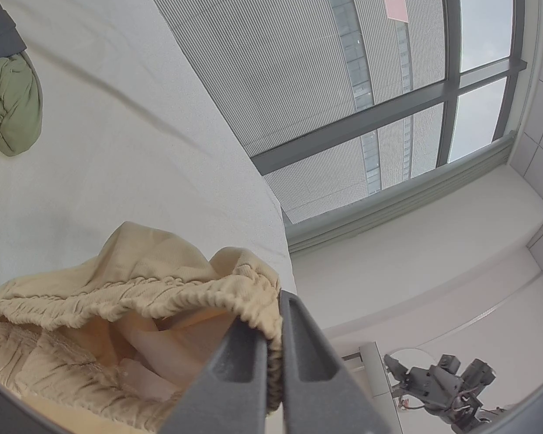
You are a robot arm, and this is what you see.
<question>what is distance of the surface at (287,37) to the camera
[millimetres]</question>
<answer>953 mm</answer>
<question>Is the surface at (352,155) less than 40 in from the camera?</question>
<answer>nope</answer>
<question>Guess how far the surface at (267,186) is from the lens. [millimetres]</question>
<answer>1578 mm</answer>
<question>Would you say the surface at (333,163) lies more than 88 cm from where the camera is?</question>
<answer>yep</answer>
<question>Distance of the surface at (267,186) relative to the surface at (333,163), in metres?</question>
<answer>0.529 m</answer>
